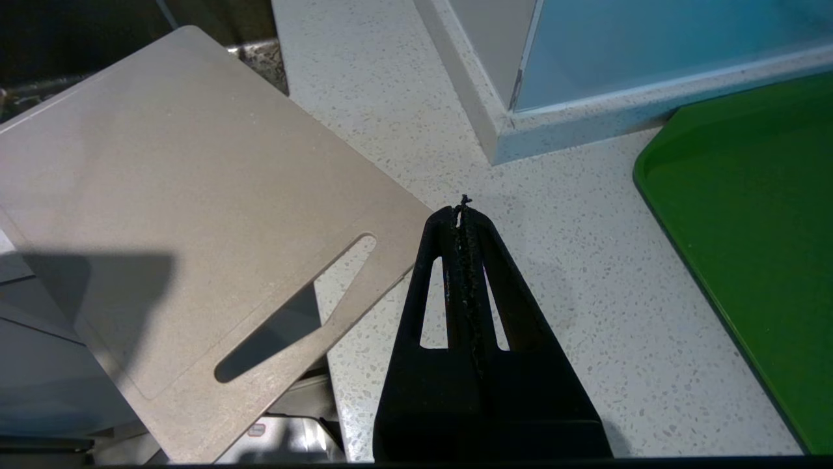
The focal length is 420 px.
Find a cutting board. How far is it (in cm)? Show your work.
Pixel: (189, 197)
Edges: (74, 326), (298, 107)
Size in pixels = √((298 − 74)² + (326 − 107)²) = 313 px
Actual size ≈ 24.8 cm
Distance from the camera = focal length × actual size ÷ size in pixels = 420 × 24.8 ÷ 313 = 33.3 cm
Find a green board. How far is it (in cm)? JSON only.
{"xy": [733, 171], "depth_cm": 36.5}
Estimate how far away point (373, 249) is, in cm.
32.8
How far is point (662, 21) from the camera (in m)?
0.29
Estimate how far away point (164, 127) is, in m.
0.38
